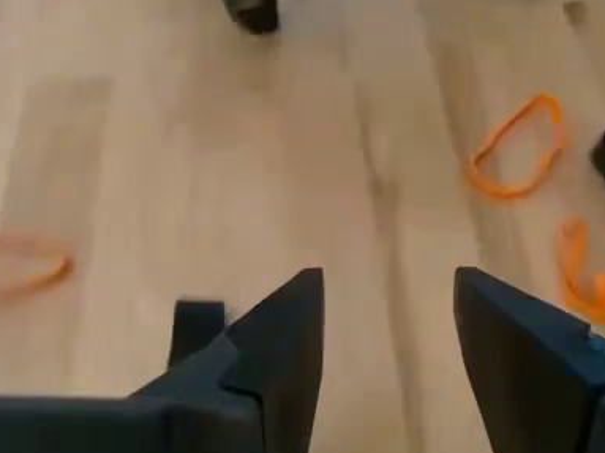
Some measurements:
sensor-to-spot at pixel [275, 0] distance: 305 mm
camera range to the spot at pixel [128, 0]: 329 mm
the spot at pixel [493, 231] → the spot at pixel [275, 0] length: 186 mm
